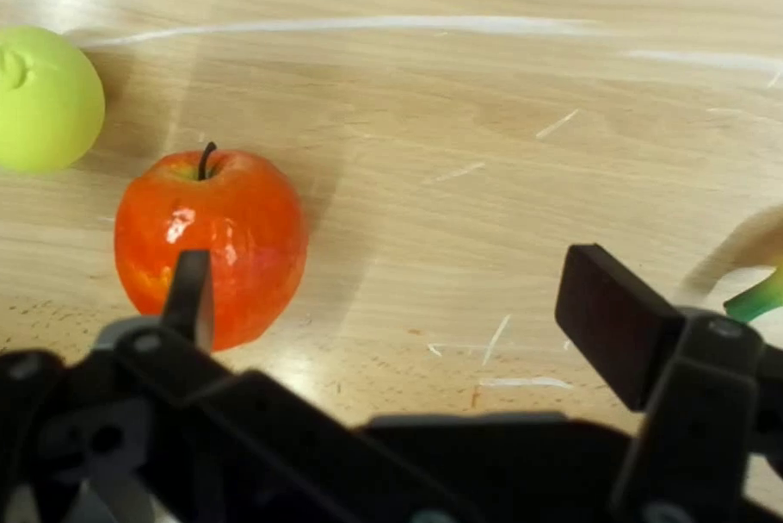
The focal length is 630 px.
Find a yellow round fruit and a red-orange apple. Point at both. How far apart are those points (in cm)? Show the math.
Yellow round fruit: pixel (25, 102), depth ≈ 24.2 cm
Red-orange apple: pixel (224, 218), depth ≈ 22.8 cm
Offset in the image plane ≈ 9.0 cm
Depth offset = 24.2 − 22.8 = 1.4 cm
Straight-line distance = √(offset in the image plane² + depth offset²) = √(9.0² + 1.4²) = 9.1 cm
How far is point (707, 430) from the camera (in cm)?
8.4
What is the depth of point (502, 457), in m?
0.088
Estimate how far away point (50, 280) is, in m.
0.332
